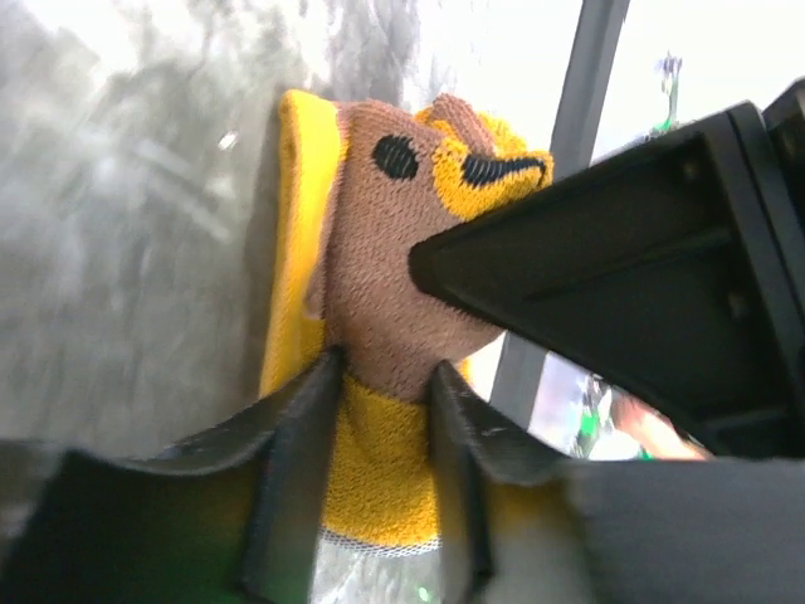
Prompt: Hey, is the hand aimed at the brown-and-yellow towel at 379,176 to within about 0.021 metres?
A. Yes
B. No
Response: B.

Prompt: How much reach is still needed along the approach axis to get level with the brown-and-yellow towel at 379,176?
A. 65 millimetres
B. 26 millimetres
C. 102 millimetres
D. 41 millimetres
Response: B.

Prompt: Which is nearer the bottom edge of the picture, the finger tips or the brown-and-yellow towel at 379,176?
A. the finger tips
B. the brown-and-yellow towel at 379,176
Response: A.

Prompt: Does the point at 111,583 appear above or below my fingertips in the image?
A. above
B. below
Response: B.

